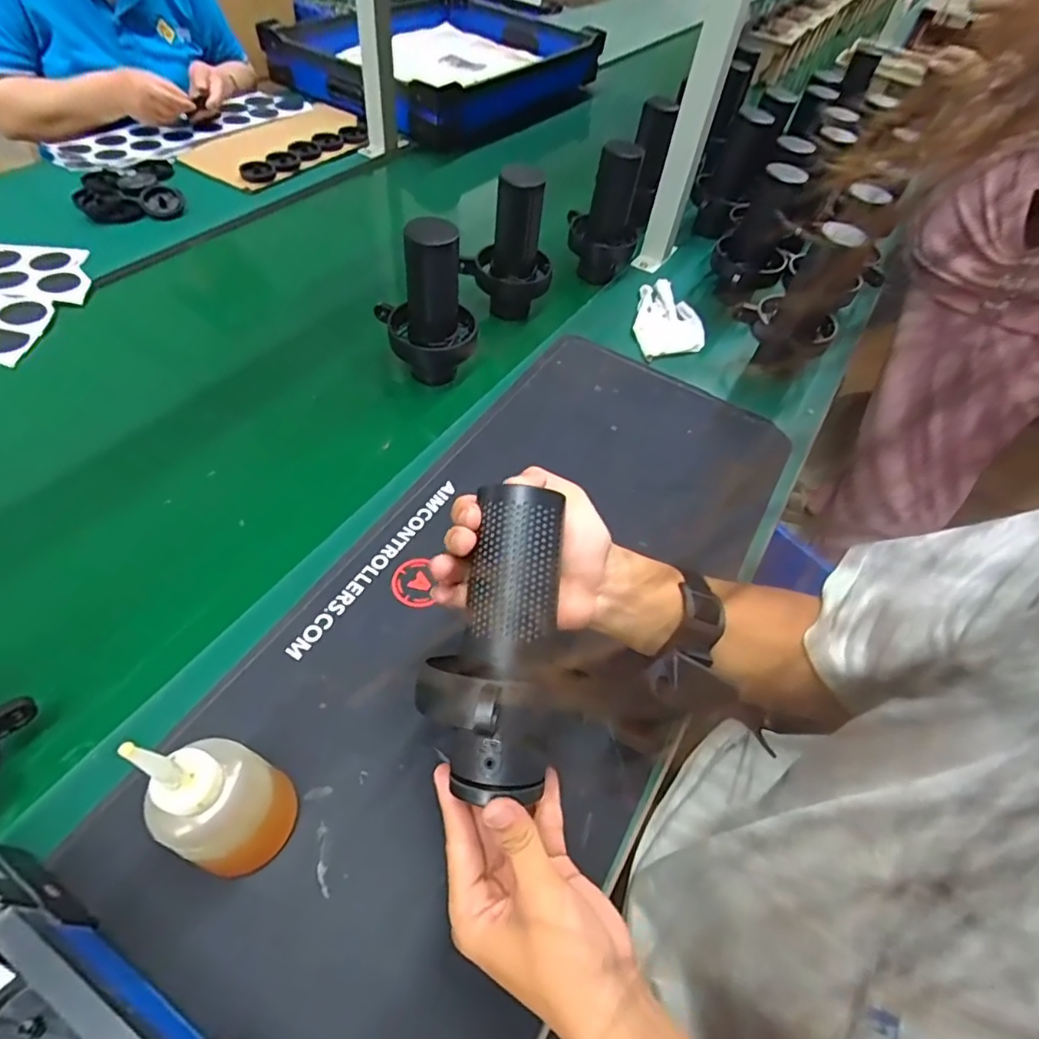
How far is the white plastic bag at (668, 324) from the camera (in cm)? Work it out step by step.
Opposite edges: (664, 278), (664, 356)
True span ≈ 10.5 cm
Span in pixels = 356 - 278 = 78 px
Focal length ≈ 570 px
Depth = focal length × true span / span in pixels = 570 × 10.5 / 78 = 76.7 cm
